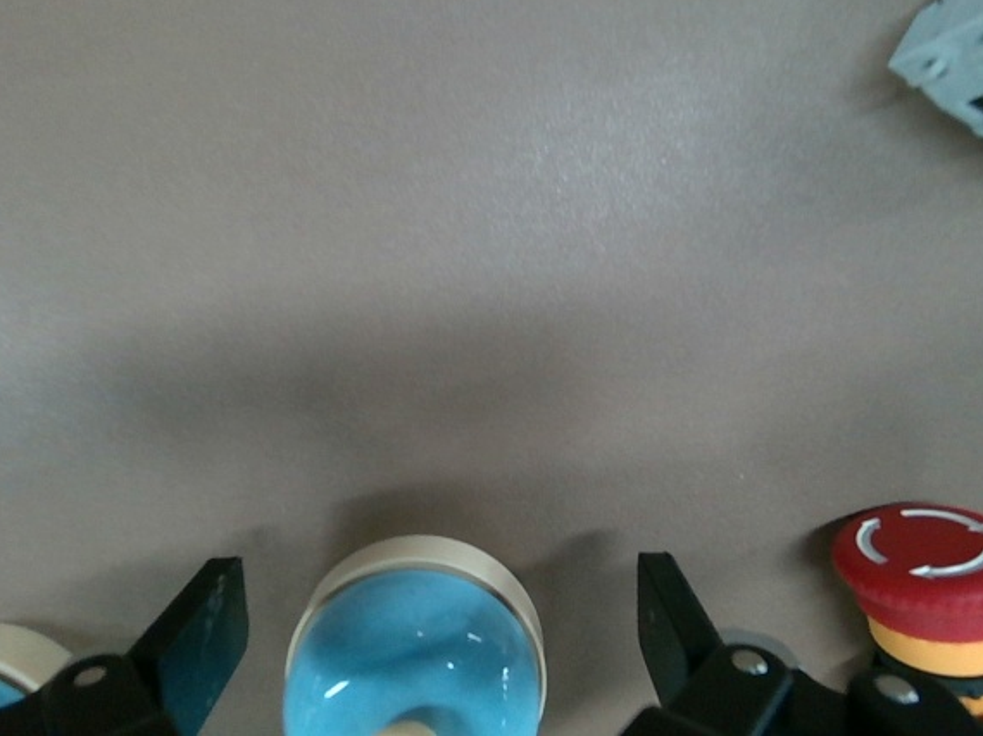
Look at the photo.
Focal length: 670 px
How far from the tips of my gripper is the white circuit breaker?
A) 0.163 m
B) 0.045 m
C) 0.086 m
A

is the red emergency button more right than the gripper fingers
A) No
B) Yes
B

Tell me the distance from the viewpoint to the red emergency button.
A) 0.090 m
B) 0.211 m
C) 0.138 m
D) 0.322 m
C

